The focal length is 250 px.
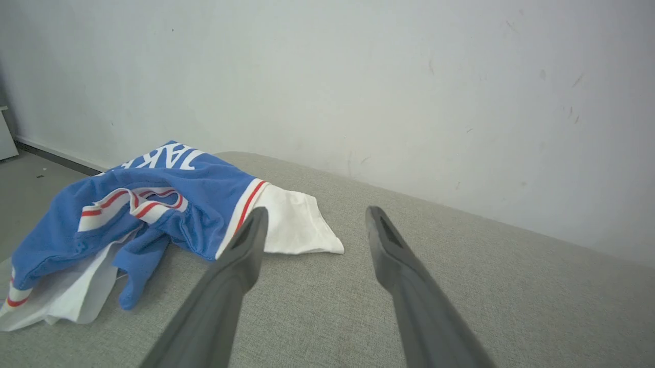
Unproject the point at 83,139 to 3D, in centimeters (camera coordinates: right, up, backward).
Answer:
(-98.6, 22.5, -97.4)

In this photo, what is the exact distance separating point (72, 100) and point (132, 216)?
1.06 metres

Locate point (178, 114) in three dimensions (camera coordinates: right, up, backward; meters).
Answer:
(-0.461, 0.248, -0.766)

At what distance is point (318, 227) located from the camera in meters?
0.32

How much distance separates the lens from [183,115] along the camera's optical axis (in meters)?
0.76

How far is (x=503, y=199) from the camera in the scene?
57.5cm

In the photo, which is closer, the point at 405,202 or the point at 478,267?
the point at 478,267

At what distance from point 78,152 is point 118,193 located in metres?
1.15

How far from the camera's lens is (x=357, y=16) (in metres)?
0.51

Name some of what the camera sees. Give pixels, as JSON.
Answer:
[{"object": "garment", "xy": [153, 199]}]

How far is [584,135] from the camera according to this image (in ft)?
1.54

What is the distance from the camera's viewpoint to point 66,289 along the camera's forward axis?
0.655ft

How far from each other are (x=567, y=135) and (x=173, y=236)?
0.69 meters

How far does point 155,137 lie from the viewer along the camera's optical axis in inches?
33.01

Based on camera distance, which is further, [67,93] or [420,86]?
[67,93]

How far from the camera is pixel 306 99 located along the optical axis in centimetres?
61.9

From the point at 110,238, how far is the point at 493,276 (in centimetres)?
41.5

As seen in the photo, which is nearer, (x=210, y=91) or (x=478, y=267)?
(x=478, y=267)
